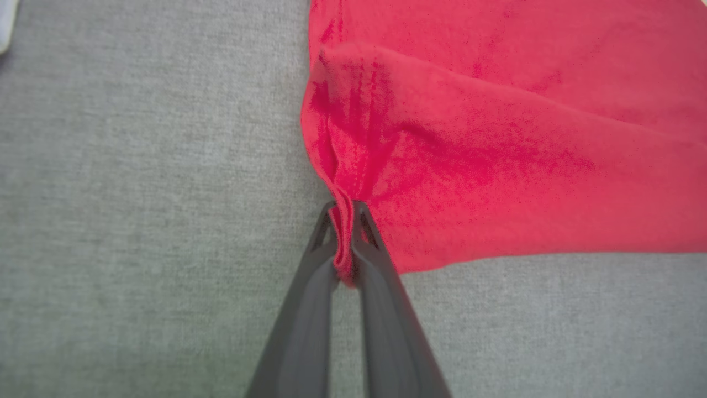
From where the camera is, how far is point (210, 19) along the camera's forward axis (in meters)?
0.114

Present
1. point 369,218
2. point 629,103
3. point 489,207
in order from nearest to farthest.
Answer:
point 369,218 < point 489,207 < point 629,103

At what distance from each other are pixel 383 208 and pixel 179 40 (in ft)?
0.361

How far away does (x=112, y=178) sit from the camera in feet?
0.316

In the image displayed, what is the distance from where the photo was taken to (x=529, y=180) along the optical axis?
0.418 ft

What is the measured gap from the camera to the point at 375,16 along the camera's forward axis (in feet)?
0.421

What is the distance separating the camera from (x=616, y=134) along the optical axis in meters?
0.132

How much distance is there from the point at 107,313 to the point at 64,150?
0.062 m

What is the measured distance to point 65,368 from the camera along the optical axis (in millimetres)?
86

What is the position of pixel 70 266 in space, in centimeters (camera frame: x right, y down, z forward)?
(-9.9, 2.6, 9.0)

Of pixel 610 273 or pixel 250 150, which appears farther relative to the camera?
pixel 610 273

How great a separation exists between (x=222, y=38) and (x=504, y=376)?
0.189m

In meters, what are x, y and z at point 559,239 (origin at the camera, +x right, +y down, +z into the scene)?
(0.100, 0.023, 0.129)

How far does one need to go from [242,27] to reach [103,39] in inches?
2.19

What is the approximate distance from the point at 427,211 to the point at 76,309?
0.135m

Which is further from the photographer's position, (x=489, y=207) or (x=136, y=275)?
(x=489, y=207)

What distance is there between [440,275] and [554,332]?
64 mm

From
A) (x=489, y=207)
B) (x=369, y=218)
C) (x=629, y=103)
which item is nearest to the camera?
(x=369, y=218)

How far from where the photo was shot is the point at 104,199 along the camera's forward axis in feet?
0.311

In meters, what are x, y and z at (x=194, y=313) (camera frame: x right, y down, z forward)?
(-0.057, 0.044, 0.096)

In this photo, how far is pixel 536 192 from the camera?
12.9cm

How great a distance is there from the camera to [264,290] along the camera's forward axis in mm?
101

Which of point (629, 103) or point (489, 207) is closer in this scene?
point (489, 207)
